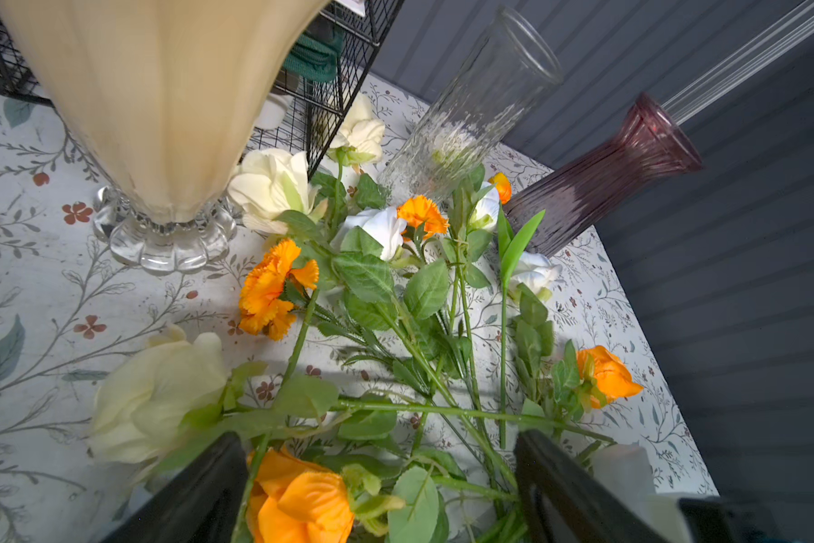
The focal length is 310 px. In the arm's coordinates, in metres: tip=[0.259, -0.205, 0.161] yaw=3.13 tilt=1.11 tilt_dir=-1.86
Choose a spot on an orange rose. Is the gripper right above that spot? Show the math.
Orange rose: at (299, 500)
Spot straight below the gripper: (287, 461)
Offset right in the picture: about 0.005 m
Offset up in the picture: about -0.017 m
Picture right, in the arm's axes = (cos(yaw), sin(yaw)) = (cos(3.13), sin(3.13)) = (-1.000, 0.012)
Picture up, in the arm's axes = (-sin(yaw), cos(yaw)) = (-0.012, -1.000)
Move = offset right * picture right + offset up * picture up = 0.005 * (-1.000, 0.012) + (-0.017) * (-0.012, -1.000) = (-0.005, 0.017) m
Target = tip + move = (0.259, -0.205) + (-0.005, 0.017) = (0.254, -0.188) m
Distance to move = sqrt((-0.005)^2 + 0.017^2) = 0.018 m
Lined up (within 0.02 m)? 0.018 < 0.02, so yes
